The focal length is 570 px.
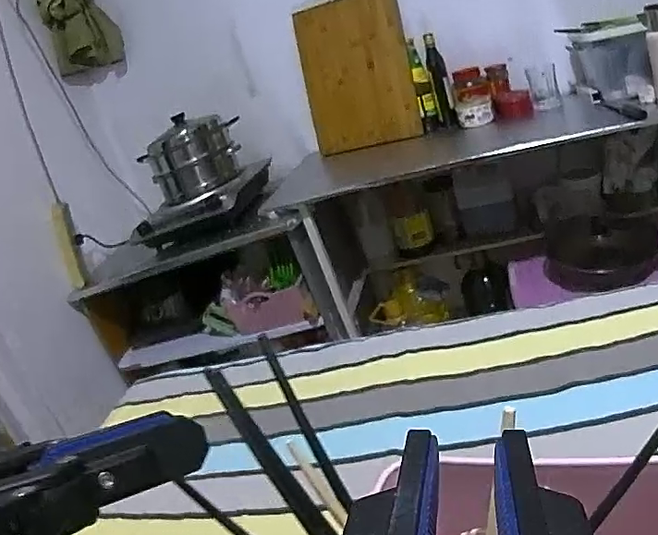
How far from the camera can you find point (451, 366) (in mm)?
549

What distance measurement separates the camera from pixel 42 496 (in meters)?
0.121

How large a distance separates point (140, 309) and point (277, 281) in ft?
1.736

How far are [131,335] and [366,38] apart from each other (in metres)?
1.095

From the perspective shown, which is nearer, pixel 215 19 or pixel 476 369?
pixel 476 369

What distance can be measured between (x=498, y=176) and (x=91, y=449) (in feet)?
4.834

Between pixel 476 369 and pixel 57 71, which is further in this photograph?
pixel 57 71

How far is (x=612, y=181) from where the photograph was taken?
53.86 inches

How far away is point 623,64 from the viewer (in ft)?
3.955

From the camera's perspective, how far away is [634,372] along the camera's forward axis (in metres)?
0.434

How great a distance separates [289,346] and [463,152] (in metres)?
0.650

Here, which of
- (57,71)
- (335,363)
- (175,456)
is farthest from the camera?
(57,71)

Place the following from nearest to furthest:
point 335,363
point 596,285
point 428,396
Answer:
point 428,396 < point 335,363 < point 596,285

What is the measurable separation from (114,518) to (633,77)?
1.389 meters

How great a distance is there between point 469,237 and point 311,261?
1.606ft

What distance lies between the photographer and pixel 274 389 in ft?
2.093

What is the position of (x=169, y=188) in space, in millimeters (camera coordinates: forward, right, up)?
(1508, -441, 214)

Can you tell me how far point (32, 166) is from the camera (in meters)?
1.445

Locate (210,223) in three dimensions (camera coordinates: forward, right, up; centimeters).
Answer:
(138.5, -29.6, 11.0)

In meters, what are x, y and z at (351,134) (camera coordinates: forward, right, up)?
(1.605, 0.056, 0.380)

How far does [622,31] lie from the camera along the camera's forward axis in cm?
115.0

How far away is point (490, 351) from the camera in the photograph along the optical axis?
0.547 meters

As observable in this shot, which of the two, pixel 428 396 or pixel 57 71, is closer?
pixel 428 396
